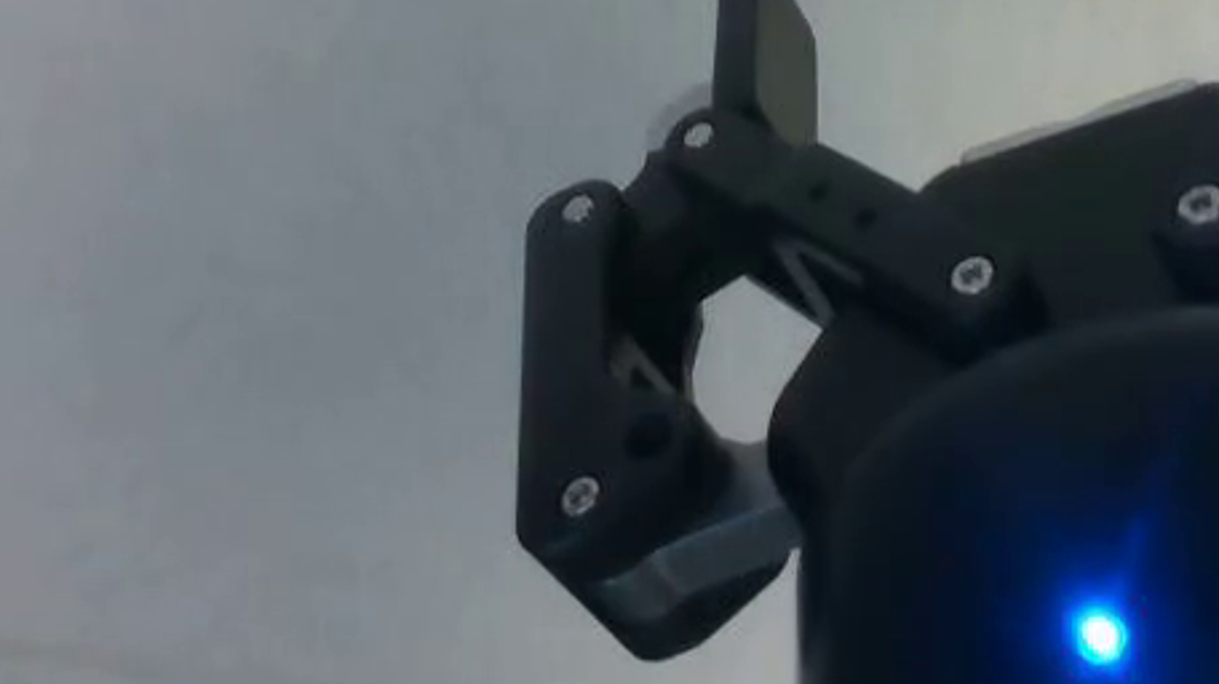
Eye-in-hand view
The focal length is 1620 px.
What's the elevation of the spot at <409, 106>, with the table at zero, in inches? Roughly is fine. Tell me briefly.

Its height is 0 in.

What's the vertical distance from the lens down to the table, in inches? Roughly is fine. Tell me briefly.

It's 14 in up.

